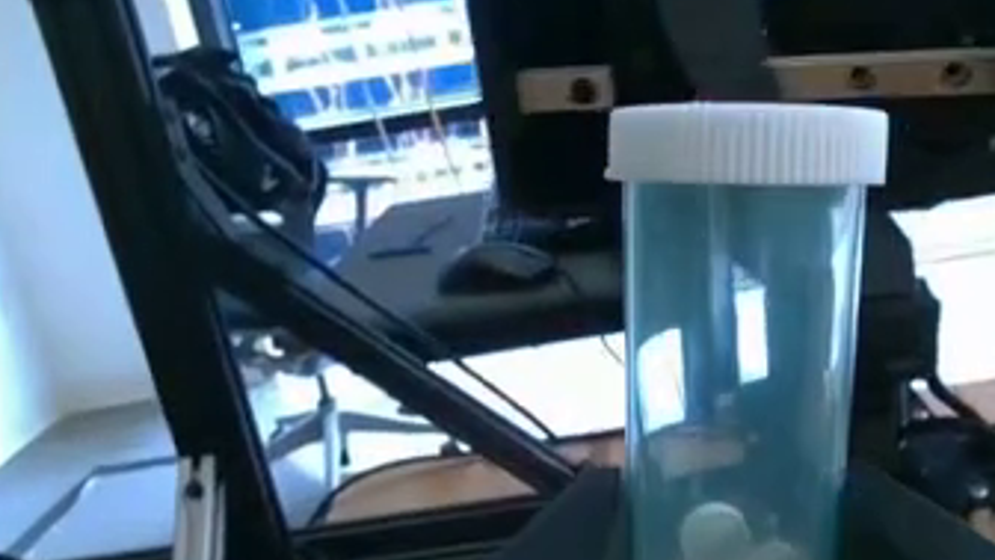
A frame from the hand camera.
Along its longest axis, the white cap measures 2.6 cm.
